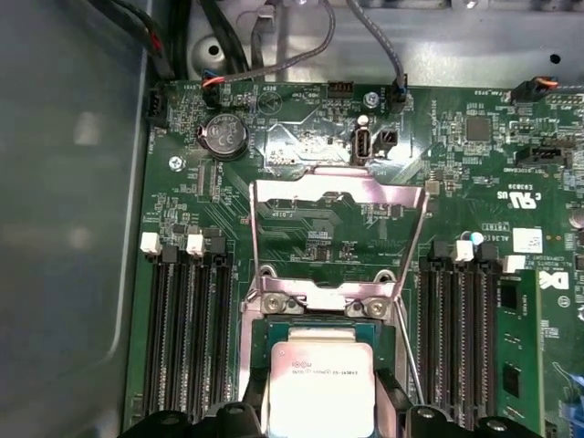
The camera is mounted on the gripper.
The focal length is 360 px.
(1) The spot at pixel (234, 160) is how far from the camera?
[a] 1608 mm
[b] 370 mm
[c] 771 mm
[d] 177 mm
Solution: d
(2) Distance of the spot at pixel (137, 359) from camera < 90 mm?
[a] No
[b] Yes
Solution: a
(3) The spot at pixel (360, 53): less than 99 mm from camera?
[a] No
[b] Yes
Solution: a
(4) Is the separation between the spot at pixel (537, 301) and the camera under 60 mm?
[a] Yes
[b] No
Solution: b
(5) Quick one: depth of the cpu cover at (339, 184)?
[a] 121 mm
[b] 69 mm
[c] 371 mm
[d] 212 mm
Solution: a
